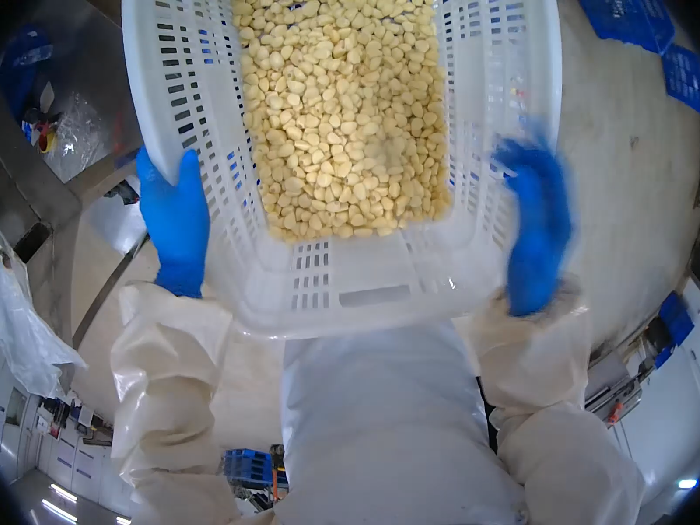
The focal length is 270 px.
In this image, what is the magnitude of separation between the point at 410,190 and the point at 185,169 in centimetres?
36.8

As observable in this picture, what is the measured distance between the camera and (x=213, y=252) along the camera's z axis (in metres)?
0.29

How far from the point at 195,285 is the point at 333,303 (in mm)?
210

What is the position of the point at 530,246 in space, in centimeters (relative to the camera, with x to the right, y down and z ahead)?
(13.1, -1.2, 16.3)

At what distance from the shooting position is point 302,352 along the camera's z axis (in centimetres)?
44.1

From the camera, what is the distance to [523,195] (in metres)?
0.16

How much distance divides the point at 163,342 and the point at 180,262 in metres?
0.07

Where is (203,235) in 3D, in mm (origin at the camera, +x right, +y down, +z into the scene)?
(-136, -25, 222)

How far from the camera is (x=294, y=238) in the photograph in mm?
506

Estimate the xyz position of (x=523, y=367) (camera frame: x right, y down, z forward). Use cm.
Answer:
(17.0, 10.2, 20.8)

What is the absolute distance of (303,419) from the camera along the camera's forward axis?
378 mm

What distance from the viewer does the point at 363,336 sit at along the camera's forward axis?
383mm

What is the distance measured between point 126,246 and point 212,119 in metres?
0.94

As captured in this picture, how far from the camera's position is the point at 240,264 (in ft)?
1.18

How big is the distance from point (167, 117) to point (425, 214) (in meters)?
0.45

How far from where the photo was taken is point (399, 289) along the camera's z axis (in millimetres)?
393

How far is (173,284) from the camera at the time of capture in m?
0.20
